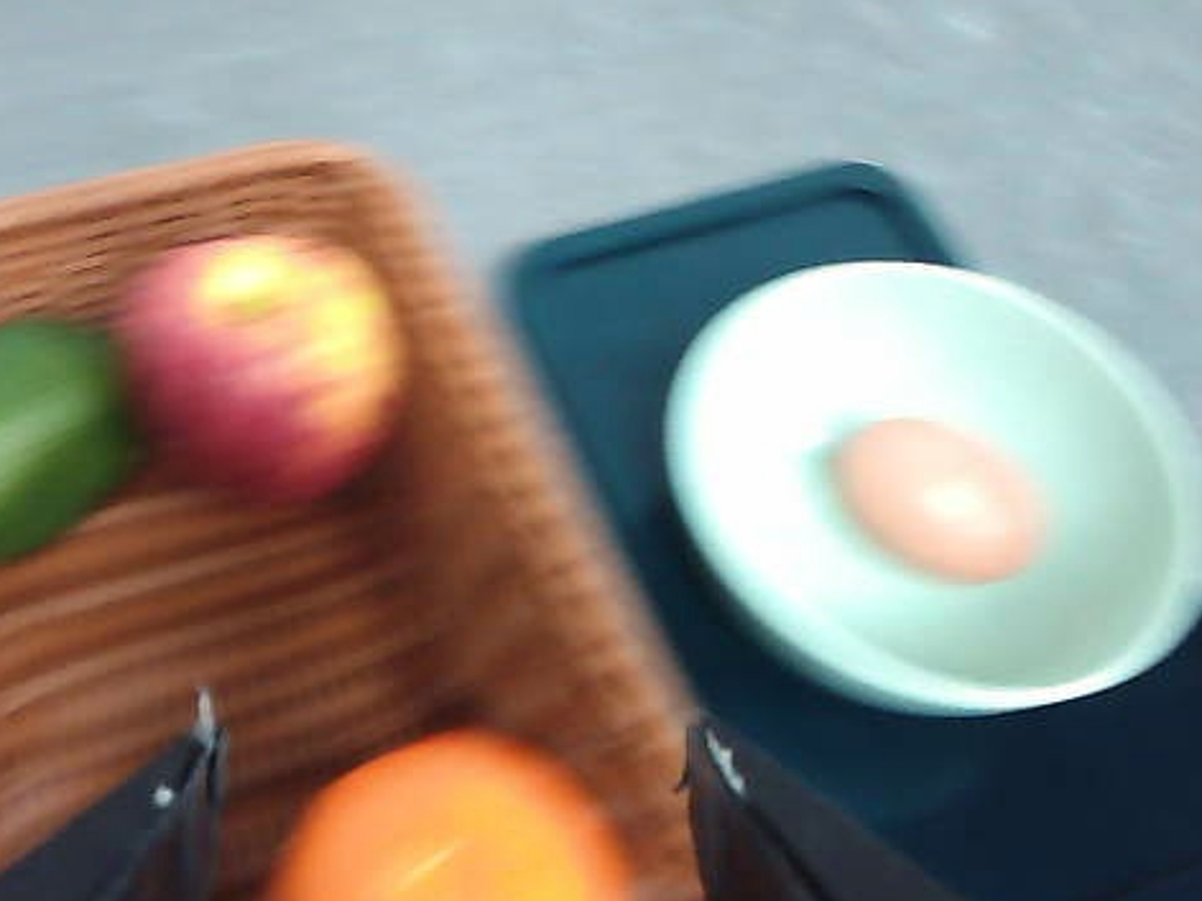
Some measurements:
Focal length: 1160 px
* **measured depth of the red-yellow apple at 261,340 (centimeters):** 30.1
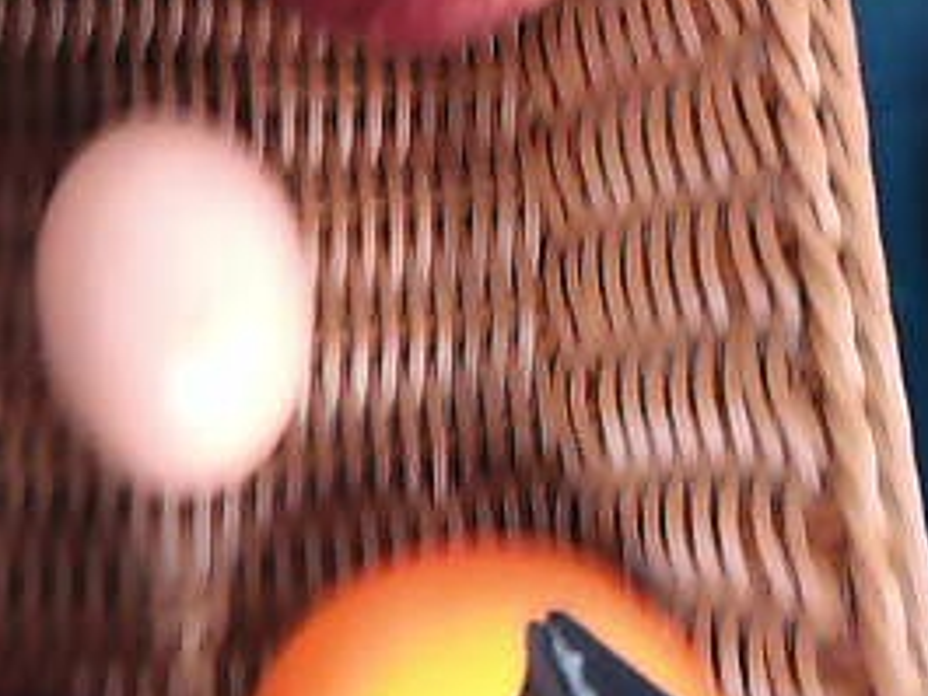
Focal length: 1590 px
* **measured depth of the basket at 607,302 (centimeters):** 27.5
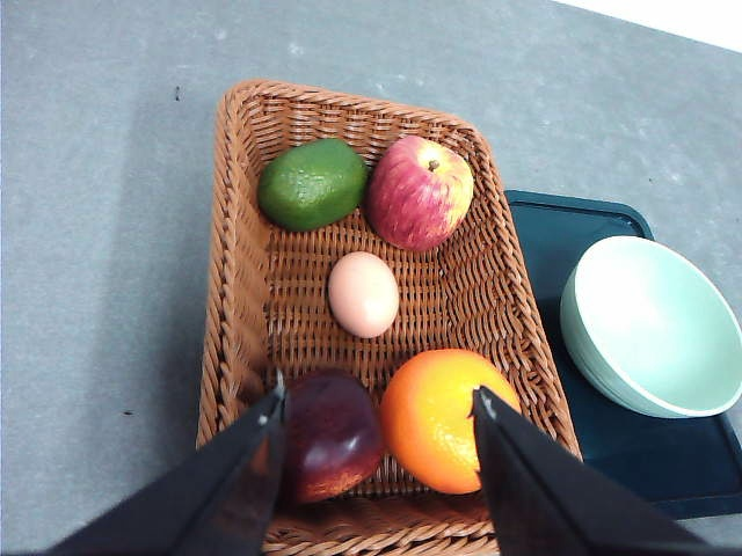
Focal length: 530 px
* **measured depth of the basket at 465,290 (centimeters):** 37.2
